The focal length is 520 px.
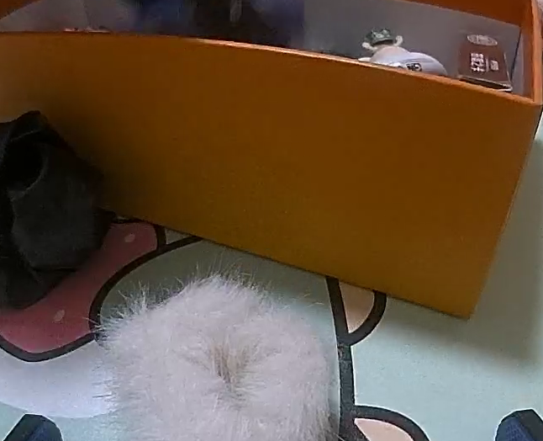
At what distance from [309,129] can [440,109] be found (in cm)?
3.3

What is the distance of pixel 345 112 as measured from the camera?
11.6 cm

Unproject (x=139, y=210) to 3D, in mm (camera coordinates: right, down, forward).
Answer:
(-47, -4, 179)

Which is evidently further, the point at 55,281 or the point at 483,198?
the point at 55,281

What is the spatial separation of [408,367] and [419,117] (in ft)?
0.222

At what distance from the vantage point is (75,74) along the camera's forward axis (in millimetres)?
143

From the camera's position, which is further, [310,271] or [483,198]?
[310,271]

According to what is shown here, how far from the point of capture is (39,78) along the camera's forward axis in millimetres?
151

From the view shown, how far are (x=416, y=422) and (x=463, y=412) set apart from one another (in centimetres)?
1.3

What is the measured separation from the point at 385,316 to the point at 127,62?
0.103 metres

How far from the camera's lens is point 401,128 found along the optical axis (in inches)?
4.44

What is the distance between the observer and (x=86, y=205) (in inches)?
6.24

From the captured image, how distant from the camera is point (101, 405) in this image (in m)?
0.129

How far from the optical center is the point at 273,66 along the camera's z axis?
0.380ft

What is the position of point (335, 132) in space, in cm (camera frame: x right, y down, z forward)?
(1.5, -2.1, 12.2)

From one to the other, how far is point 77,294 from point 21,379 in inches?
1.39

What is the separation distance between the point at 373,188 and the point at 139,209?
0.088 m

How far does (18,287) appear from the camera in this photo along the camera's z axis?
0.487 ft

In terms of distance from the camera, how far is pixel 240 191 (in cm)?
15.0

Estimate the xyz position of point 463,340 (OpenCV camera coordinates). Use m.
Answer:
(0.056, 0.034, 0.139)

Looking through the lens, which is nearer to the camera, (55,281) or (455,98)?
(455,98)
